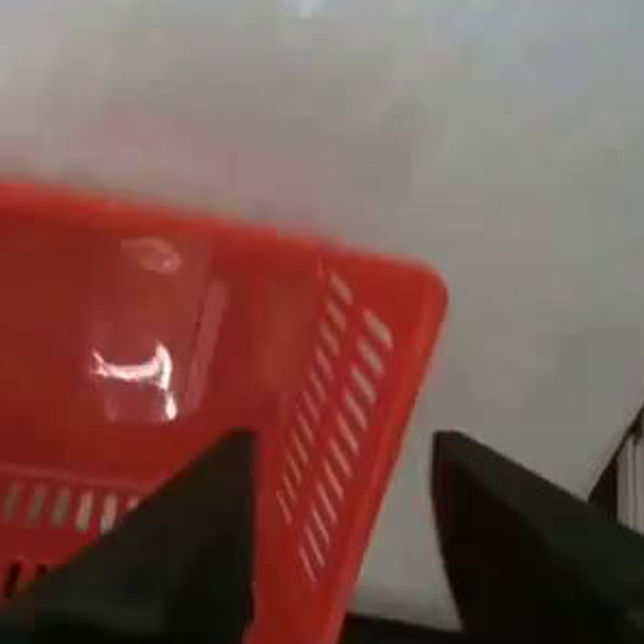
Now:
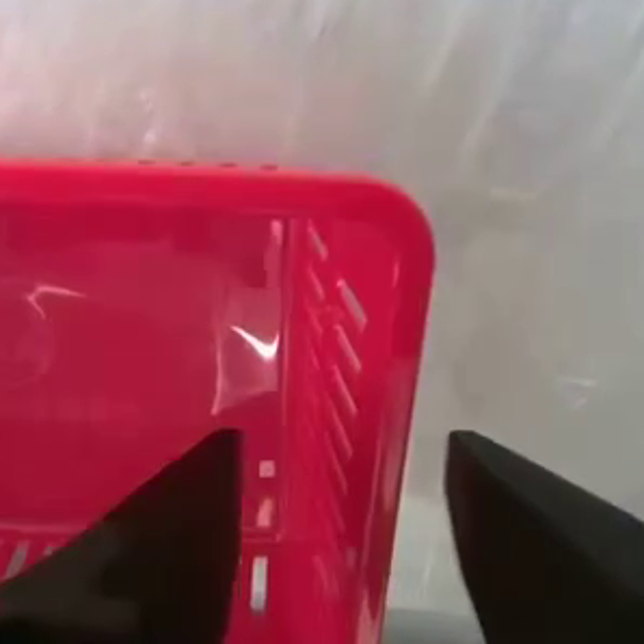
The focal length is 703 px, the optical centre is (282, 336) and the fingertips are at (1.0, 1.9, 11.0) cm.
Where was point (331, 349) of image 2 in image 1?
[346, 363]
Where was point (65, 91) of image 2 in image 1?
[179, 155]
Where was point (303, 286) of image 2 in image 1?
[321, 315]
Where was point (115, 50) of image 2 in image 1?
[223, 134]
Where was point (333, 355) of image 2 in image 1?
[348, 367]
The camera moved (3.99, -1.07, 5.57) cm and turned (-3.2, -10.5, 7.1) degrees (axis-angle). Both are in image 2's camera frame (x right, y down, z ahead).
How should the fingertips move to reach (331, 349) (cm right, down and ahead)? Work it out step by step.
Same point in image 1: (346, 363)
Lens distortion: small
Without the rotation = (346, 363) rotated by (3.2, 10.5, -7.1) degrees = (480, 307)
Disparity in x = 480 - 331 = 149 px
Pixels from centre = 480 - 282 = 198 px
Depth = (focal length * move right - pixels from centre * move ahead) / disparity = (703 * 3.99 - 198 * 5.57) / 149 = (2804.97 - 1102.86) / 149 = 1702.11 / 149 = 11.4 cm
Right of the camera = (x - centre x) * depth / focal length = (331 - 282) * 11.4 / 703 = 0.8 cm
Down from the camera = (y - centre y) * depth / focal length = (349 - 336) * 11.4 / 703 = 0.2 cm
Offset = (right, down, depth) - fingertips = (0.8, 0.2, 11.4) - (1.0, 1.9, 11.0) = (-0.2, -1.7, 0.4) cm
Would closing now pinch that exact spot? maybe
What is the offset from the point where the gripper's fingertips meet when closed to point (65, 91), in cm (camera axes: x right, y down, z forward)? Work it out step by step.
Same point in image 1: (179, 155)
Lens distortion: small
Without the rotation = (179, 155) rotated by (3.2, 10.5, -7.1) degrees = (284, 121)
Disparity in x = 284 - 65 = 219 px
Pixels from centre = 284 - 282 = 2 px
Depth = (focal length * move right - pixels from centre * move ahead) / disparity = (703 * 3.99 - 2 * 5.57) / 219 = (2804.97 - 11.14) / 219 = 2793.83 / 219 = 12.8 cm
Right of the camera = (x - centre x) * depth / focal length = (65 - 282) * 12.8 / 703 = -4.0 cm
Down from the camera = (y - centre y) * depth / focal length = (91 - 336) * 12.8 / 703 = -4.5 cm
Offset = (right, down, depth) - fingertips = (-4.0, -4.5, 12.8) - (1.0, 1.9, 11.0) = (-5.0, -6.4, 1.8) cm
Would closing now pinch that exact spot? no
